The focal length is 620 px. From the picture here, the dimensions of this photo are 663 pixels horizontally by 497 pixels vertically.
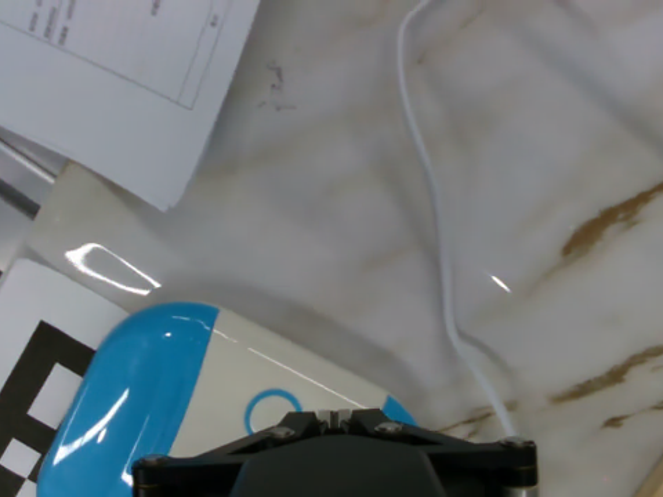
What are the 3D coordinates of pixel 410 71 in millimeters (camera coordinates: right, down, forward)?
(35, -79, 278)

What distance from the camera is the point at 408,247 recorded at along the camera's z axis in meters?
0.294

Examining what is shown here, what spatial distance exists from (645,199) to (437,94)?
10.8cm

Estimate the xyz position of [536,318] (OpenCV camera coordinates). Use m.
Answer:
(0.099, 0.034, 0.300)

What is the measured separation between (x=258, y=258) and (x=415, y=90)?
0.347 ft

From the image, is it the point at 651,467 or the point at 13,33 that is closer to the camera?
the point at 13,33

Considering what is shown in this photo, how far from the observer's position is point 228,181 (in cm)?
29.0

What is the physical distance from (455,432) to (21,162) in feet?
0.807

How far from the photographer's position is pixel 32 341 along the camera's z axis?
0.307 m

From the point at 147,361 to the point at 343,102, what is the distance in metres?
0.147

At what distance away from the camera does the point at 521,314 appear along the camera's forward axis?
29.9 cm

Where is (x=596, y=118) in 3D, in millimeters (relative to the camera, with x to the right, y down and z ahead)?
(119, -59, 280)

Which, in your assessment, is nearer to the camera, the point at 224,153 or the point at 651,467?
the point at 224,153

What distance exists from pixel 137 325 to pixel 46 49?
0.416ft

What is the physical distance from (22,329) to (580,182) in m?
0.274

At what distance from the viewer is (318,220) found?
293 mm

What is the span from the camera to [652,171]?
28.4cm

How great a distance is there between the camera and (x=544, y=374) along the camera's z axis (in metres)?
0.306

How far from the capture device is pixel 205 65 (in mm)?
271

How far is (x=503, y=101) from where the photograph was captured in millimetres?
280
